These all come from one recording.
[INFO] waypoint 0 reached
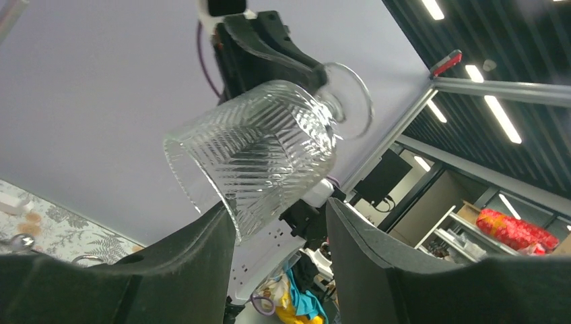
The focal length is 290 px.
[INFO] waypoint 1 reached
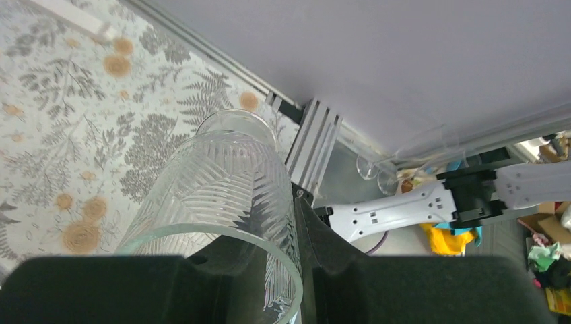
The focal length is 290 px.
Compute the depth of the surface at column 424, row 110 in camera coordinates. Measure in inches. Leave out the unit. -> 23.6
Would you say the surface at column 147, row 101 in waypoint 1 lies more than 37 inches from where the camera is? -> no
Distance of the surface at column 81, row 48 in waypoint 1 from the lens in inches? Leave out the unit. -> 17.7
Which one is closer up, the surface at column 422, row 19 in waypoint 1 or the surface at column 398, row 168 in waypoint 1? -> surface at column 422, row 19 in waypoint 1
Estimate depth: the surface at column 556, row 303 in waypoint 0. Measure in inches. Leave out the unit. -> 1.2
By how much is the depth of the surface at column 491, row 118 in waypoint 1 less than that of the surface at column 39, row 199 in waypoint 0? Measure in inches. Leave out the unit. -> 3.8
